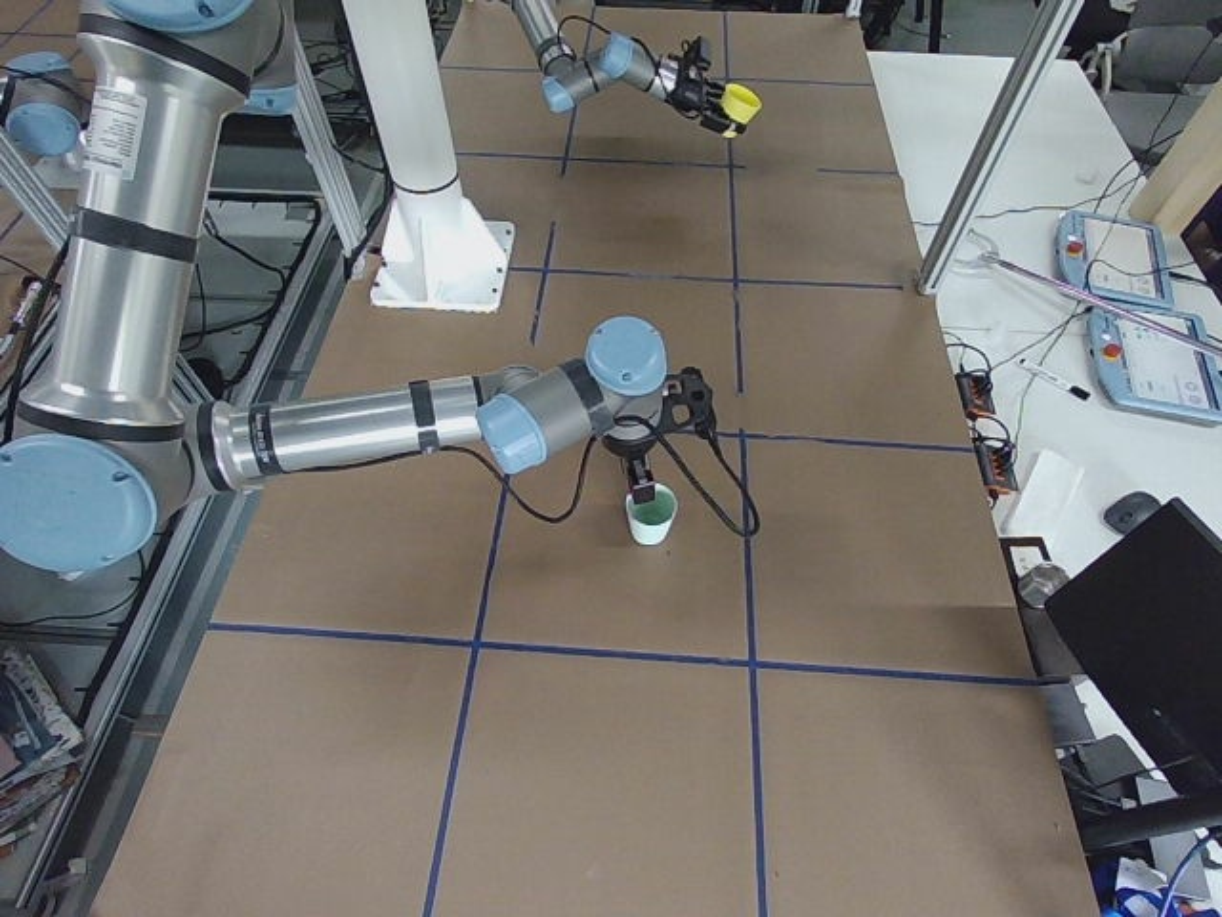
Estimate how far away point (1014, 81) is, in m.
1.08
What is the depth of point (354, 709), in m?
0.97
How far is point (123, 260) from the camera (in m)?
0.54
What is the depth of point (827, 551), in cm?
111.1
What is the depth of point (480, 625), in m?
1.04
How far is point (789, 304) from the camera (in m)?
1.43
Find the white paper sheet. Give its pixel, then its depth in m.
(1045, 505), 1.262 m
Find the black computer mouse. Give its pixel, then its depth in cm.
(1131, 509), 124.2 cm
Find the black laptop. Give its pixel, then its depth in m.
(1144, 619), 0.826 m
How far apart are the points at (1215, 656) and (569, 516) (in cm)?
81.8
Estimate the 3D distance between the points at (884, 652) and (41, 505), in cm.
99.4
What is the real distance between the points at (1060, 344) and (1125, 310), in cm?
16.0
